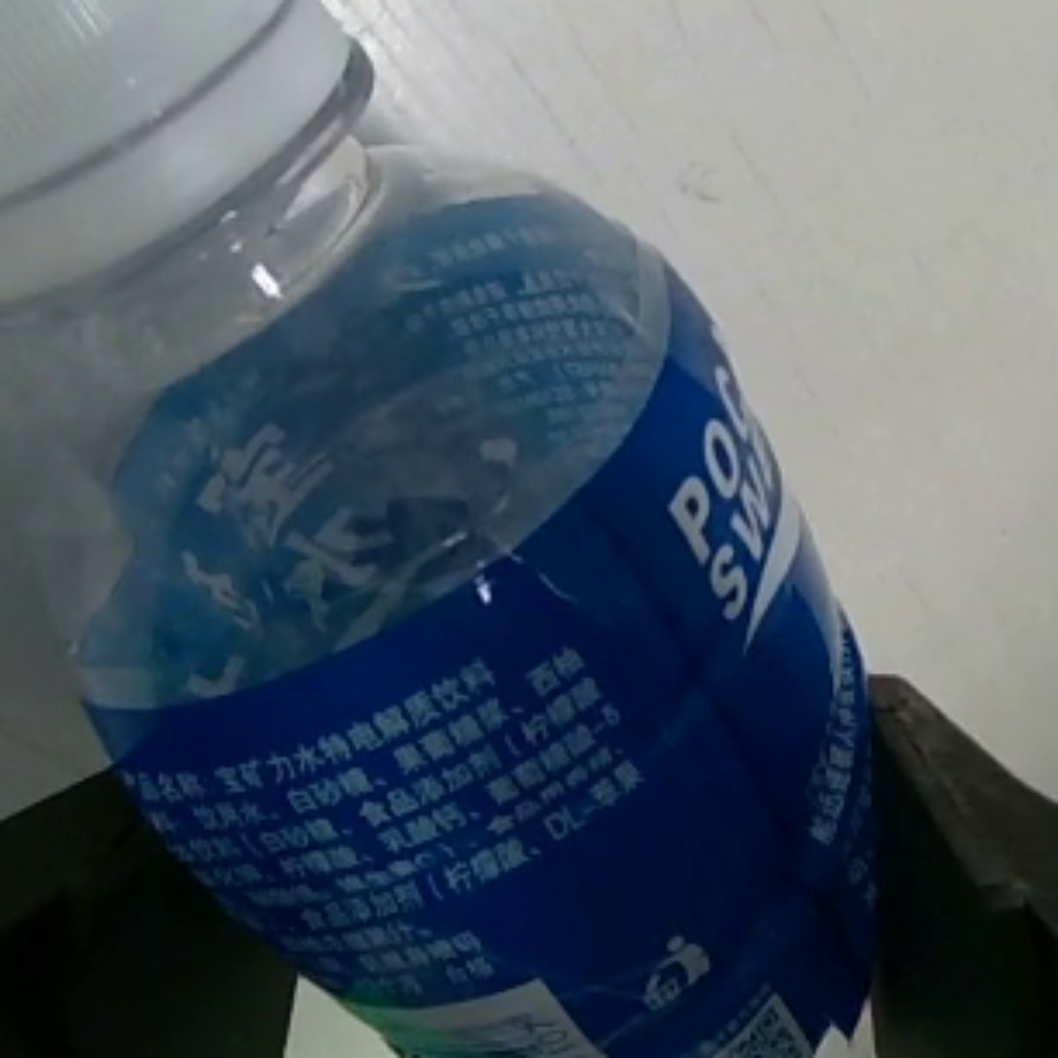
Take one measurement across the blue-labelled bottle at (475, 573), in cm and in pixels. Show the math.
True size: about 5.0 cm
Edges: (110, 756), (763, 429)
Size in pixels = sqrt((763 - 110)^2 + (756 - 429)^2) = 730 px
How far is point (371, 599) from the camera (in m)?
0.081
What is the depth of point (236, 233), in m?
0.090
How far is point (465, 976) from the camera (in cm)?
9.1
